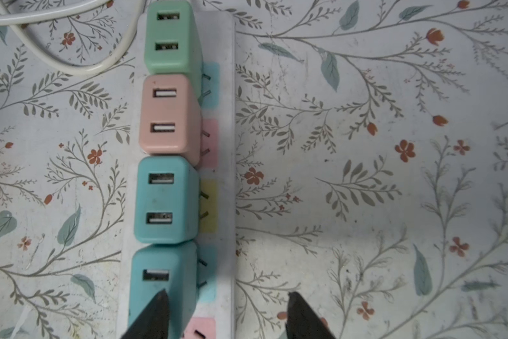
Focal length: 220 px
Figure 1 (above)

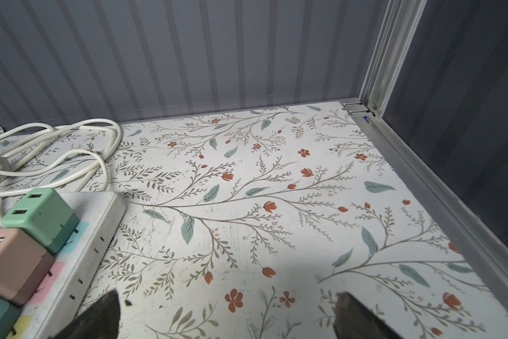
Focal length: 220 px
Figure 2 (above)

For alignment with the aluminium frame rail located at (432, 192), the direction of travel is right.
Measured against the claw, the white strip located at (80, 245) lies left.
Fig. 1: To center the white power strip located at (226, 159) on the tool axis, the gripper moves 0.1 centimetres right and 3.1 centimetres up.
